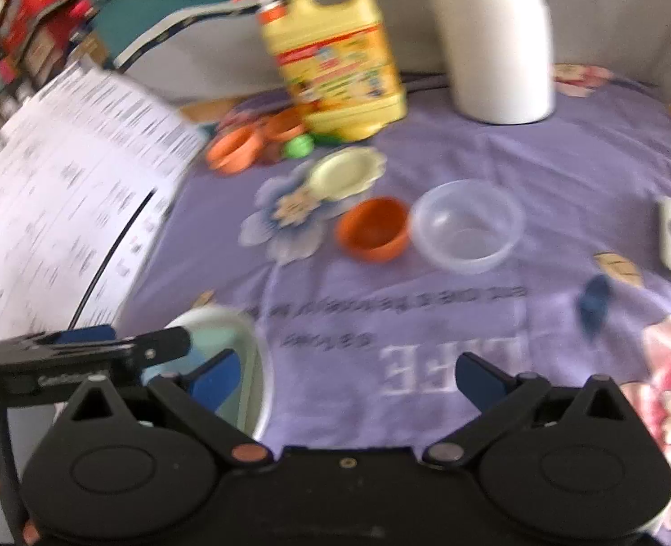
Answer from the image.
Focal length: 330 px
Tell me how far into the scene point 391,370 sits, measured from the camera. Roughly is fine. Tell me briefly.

Looking through the camera, point 391,370 is about 25 centimeters away.

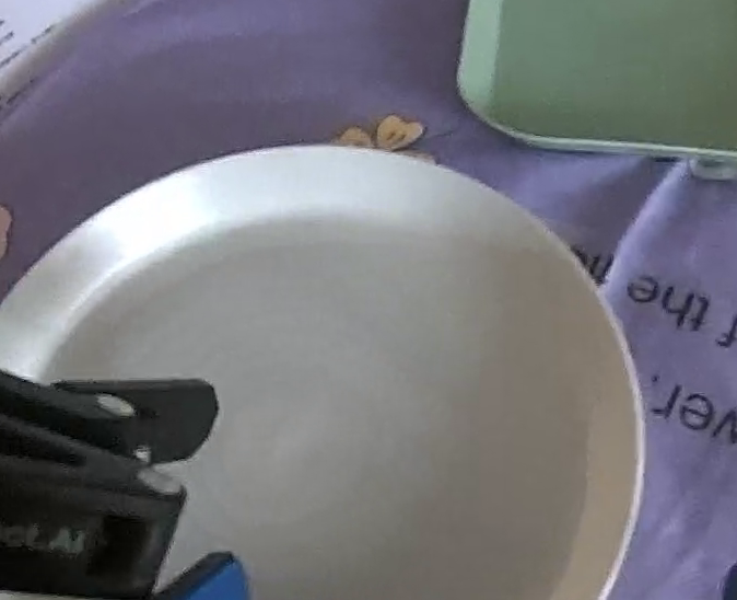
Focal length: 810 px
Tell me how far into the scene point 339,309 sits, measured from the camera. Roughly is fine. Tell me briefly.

Looking through the camera, point 339,309 is about 24 centimeters away.

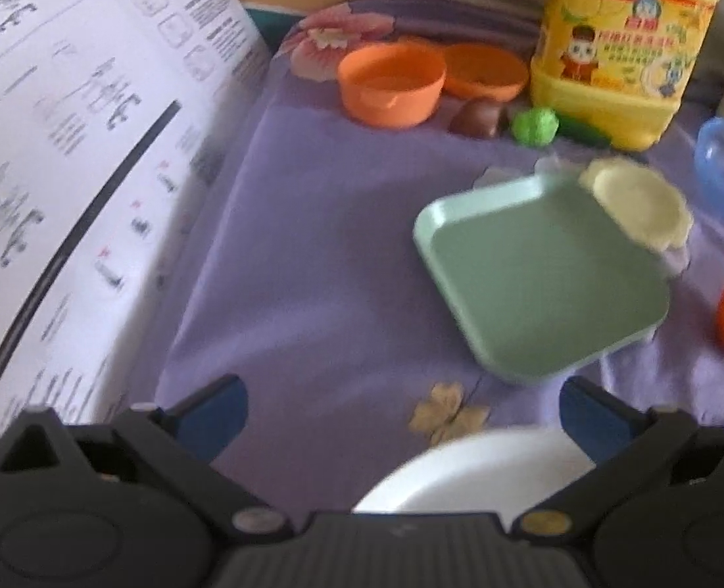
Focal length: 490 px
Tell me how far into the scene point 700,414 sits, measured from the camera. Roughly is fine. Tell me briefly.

Looking through the camera, point 700,414 is about 23 centimeters away.

